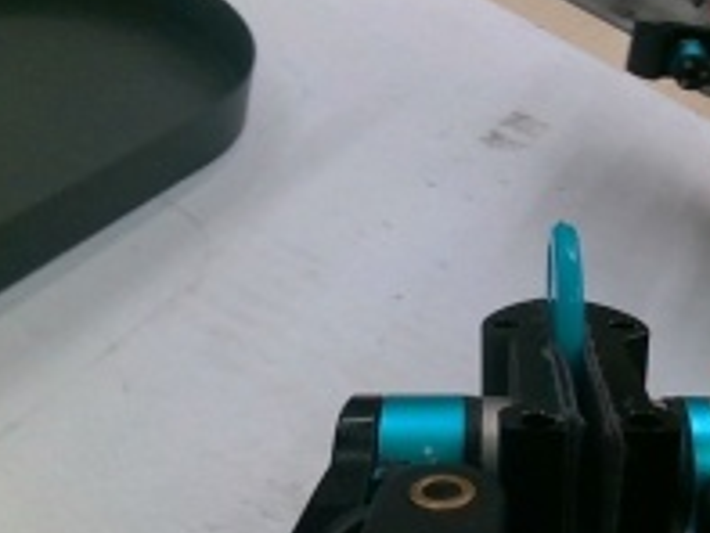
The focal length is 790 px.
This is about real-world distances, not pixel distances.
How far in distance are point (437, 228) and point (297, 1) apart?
7.73 inches

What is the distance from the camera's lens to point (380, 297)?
1.051 feet

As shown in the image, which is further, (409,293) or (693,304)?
(693,304)

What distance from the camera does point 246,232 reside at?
33.2cm

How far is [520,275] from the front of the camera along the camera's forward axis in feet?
1.146

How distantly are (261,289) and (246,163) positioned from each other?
0.077m

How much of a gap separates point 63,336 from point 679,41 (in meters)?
0.262

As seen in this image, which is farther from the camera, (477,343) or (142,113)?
(142,113)

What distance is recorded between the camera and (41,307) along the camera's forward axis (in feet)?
0.928

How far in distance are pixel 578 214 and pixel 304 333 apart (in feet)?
0.565

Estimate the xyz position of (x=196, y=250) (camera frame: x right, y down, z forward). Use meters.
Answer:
(-0.059, -0.006, 0.318)

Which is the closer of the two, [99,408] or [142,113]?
[99,408]

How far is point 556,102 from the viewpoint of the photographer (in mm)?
474

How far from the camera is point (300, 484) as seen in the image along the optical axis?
251 millimetres

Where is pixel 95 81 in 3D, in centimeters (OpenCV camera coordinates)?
(-11.4, -8.2, 38.2)

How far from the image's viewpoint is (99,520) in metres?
0.231

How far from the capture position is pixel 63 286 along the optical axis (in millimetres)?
291

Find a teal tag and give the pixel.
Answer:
[567,282]
